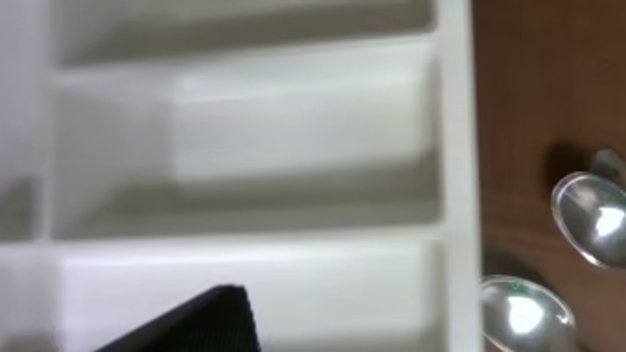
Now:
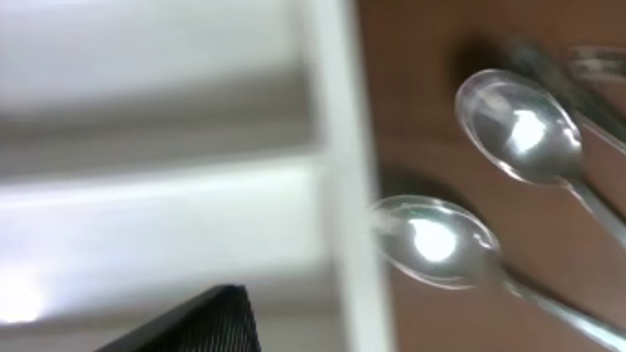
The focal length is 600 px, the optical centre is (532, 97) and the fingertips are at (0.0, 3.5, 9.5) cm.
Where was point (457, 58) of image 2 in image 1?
[551, 160]
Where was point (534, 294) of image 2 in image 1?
out of view
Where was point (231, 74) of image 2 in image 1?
[369, 161]
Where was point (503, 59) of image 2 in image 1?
[589, 163]
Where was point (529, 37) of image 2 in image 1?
[610, 146]
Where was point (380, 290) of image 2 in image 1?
out of view
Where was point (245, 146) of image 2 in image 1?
[375, 222]
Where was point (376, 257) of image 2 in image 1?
[478, 324]
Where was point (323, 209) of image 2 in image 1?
[434, 280]
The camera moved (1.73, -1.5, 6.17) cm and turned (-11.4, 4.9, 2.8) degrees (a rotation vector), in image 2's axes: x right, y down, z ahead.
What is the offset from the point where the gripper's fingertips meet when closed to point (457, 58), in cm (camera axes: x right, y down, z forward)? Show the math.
In image 1: (551, 160)
Lens distortion: small
Without the rotation = (551, 160) rotated by (11.4, -4.9, -2.8) degrees = (500, 40)
Disparity in x = 500 - 457 = 43 px
Pixels from centre = 500 - 532 = -32 px
Depth = (focal length × move right - pixels from centre × move ahead) / disparity = (600 × 1.73 - (-32) × 6.17) / 43 = (1038 - (-197.44)) / 43 = 1235.44 / 43 = 28.7 cm
Right of the camera = (x - centre x) × depth / focal length = (457 - 532) × 28.7 / 600 = -3.6 cm
Down from the camera = (y - centre y) × depth / focal length = (58 - 97) × 28.7 / 600 = -1.9 cm
From the fingertips = (right, down, depth) - fingertips = (-3.6, -1.9, 28.7) - (0.0, 3.5, 9.5) = (-3.6, -5.4, 19.2) cm
If I closed now, would that point be between the fingertips? no
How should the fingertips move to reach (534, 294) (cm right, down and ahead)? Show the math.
In image 1: out of view, so can't triangulate
Estimated depth ≈ 30.3 cm
Right of the camera = (x - centre x) × depth / focal length = (534 - 532) × 30.3 / 600 = 0.1 cm
Down from the camera = (y - centre y) × depth / focal length = (294 - 97) × 30.3 / 600 = 9.9 cm
From the fingertips = (right, down, depth) - fingertips = (0.1, 9.9, 30.3) - (0.0, 3.5, 9.5) = (0.1, 6.4, 20.8) cm
If I closed now, would that point be between the fingertips? no
